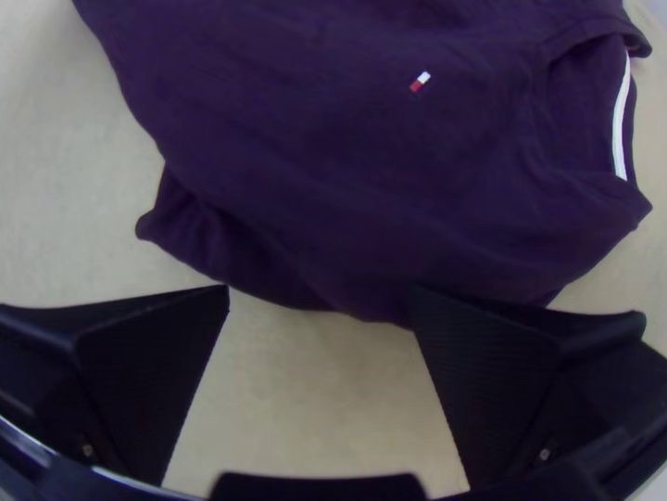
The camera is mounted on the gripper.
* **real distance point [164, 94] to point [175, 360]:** 14.0 cm.
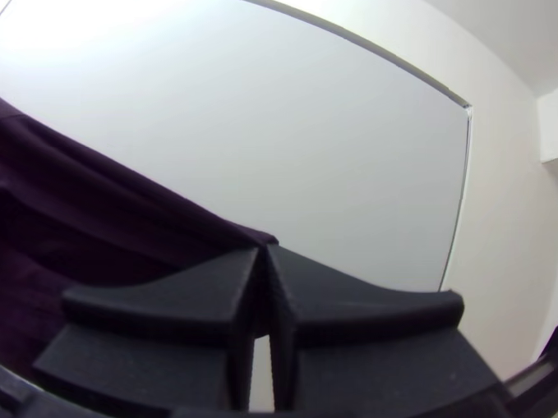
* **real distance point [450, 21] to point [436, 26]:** 10.3 cm.
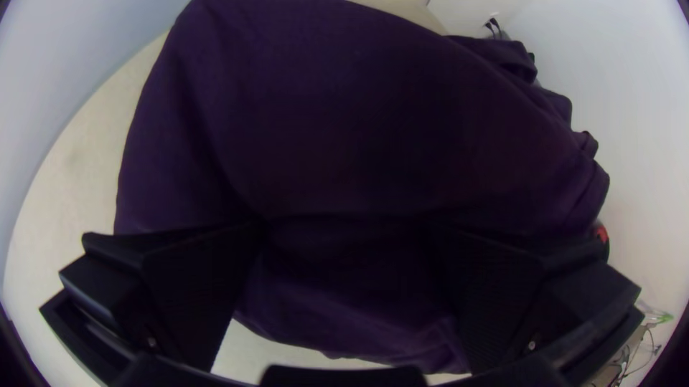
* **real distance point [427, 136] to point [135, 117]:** 13.7 cm.
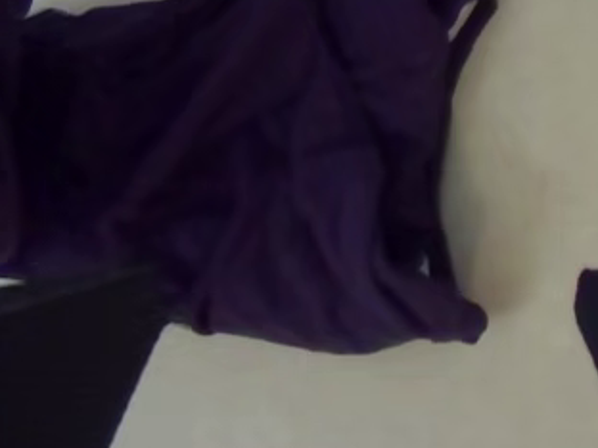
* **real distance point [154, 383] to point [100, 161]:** 12.8 cm.
